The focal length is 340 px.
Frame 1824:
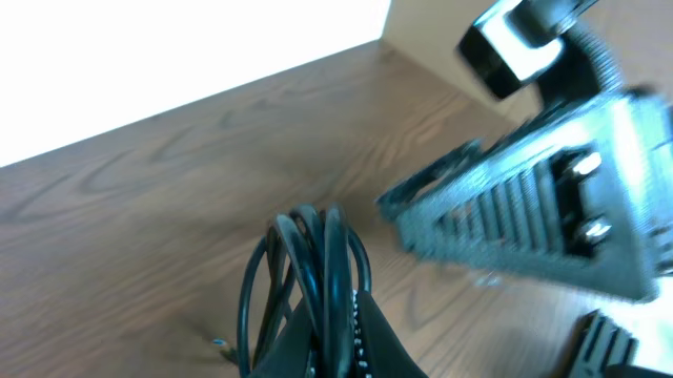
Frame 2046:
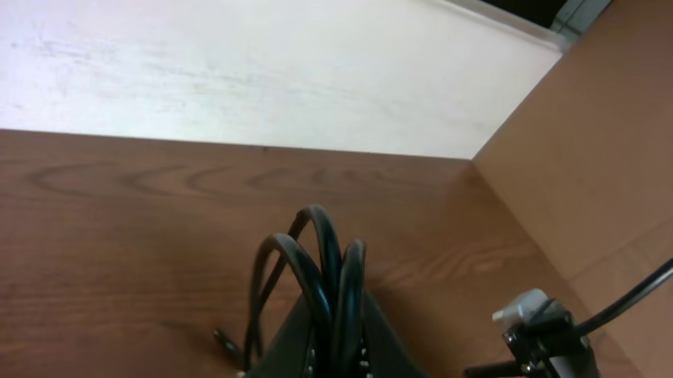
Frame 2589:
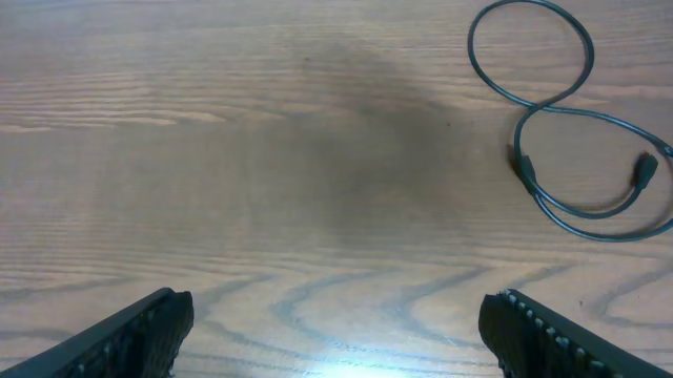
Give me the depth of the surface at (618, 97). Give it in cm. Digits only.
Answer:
38.7
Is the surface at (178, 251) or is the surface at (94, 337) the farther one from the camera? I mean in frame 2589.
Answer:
surface at (178, 251)
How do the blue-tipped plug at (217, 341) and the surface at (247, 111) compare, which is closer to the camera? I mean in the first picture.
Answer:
blue-tipped plug at (217, 341)
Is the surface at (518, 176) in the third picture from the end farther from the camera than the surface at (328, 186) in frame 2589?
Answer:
No.
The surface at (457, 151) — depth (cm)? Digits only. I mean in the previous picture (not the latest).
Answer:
98.7
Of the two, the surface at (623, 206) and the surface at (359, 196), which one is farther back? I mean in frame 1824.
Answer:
surface at (359, 196)
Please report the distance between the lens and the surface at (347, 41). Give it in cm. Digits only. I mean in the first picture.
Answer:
88.5
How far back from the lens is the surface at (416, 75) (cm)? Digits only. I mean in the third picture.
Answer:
41.2
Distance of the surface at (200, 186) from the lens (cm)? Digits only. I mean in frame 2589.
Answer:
38.6
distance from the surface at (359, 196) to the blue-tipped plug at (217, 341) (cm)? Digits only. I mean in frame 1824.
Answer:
30.2
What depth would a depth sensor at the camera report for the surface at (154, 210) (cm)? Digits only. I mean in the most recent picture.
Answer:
38.0
